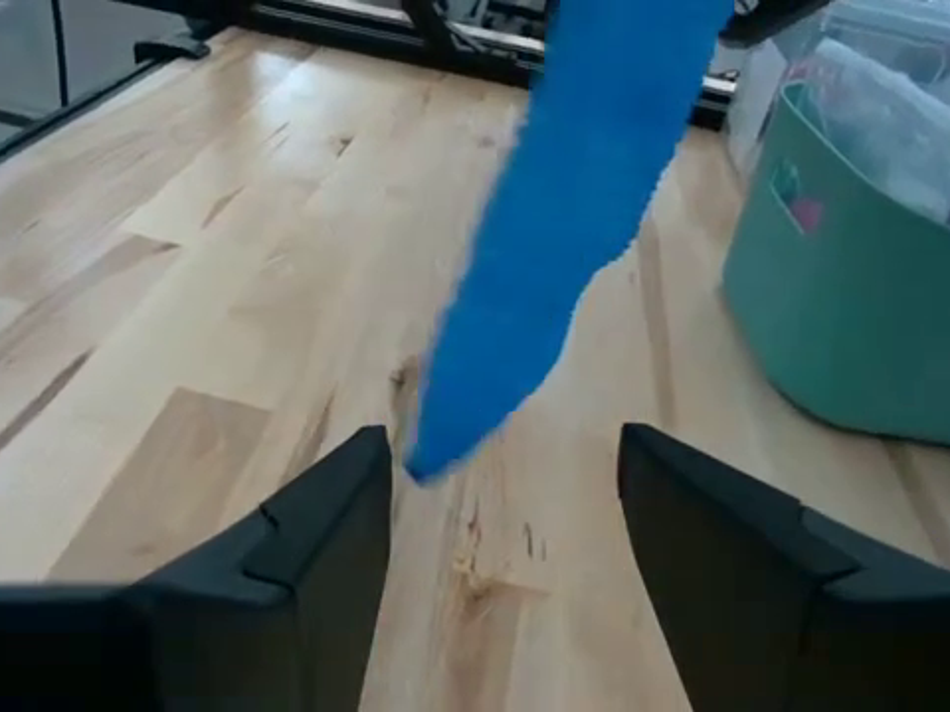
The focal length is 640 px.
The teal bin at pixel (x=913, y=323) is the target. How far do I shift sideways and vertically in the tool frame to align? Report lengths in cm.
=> Right by 19.2 cm / down by 3.0 cm.
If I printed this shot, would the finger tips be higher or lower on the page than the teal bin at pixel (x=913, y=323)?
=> Lower.
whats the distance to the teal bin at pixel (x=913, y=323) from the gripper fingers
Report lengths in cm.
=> Approximately 25.6 cm.
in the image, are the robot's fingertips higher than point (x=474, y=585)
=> Yes.
